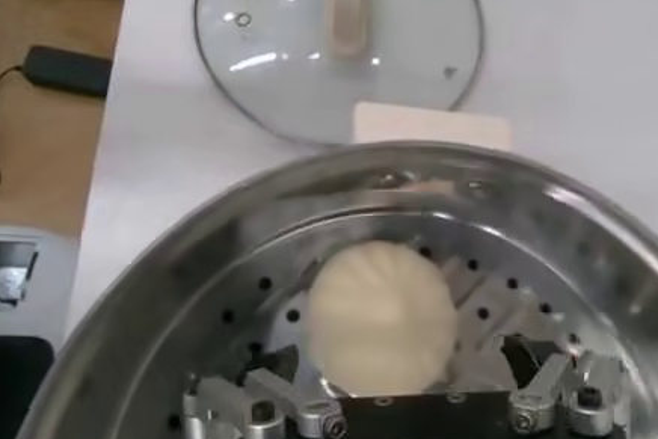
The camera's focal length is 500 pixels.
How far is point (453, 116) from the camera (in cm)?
44.7
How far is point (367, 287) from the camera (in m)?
0.224
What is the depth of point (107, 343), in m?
0.188
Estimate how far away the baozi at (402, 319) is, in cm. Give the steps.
Physical span ≈ 7.0 cm
Endpoints: (306, 316), (457, 321)
Span in the image = sqrt((457 - 306)^2 + (321 - 316)^2) = 151 px
Distance from the camera = focal length * physical span / span in the image = 500 * 7.0 / 151 = 23.2 cm
